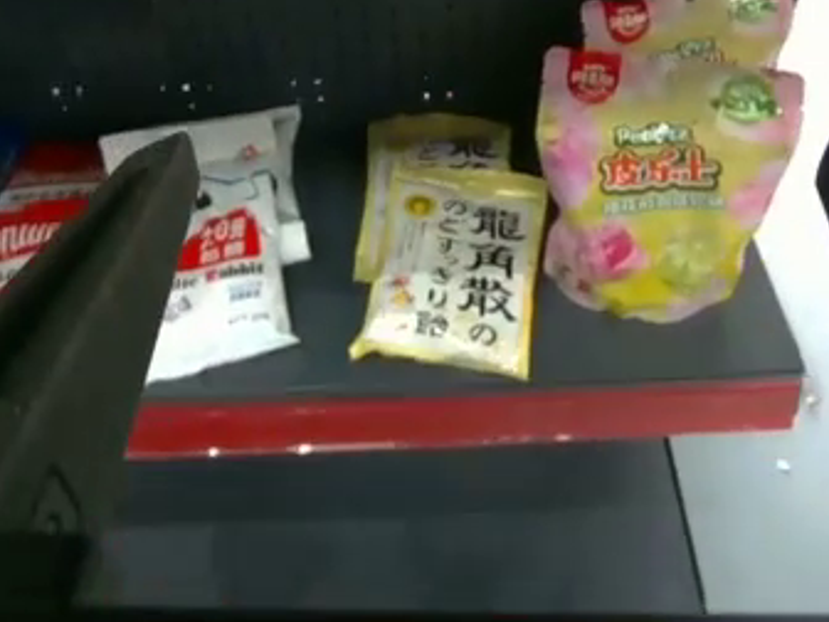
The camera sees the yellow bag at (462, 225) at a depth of 26.2 in.
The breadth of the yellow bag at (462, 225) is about 4.6 in.
